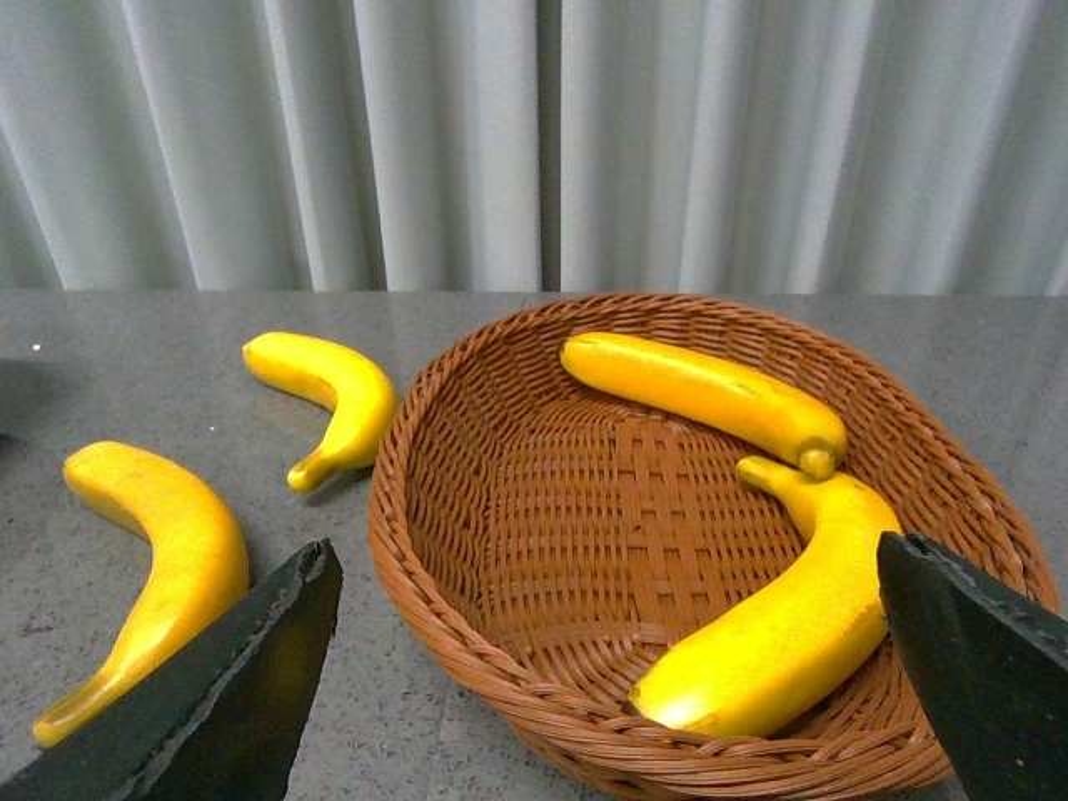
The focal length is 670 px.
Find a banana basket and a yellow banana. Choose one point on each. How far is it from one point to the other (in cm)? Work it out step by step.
Banana basket: pixel (561, 526), depth ≈ 32.9 cm
Yellow banana: pixel (721, 392), depth ≈ 37.7 cm
Gap across the image ≈ 11.4 cm
Depth gap = 37.7 - 32.9 = 4.8 cm
Straight-line distance = √(gap across the image² + depth gap²) = √(11.4² + 4.8²) = 12.4 cm
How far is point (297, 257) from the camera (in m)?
0.69
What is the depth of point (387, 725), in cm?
24.9
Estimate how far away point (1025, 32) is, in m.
0.52
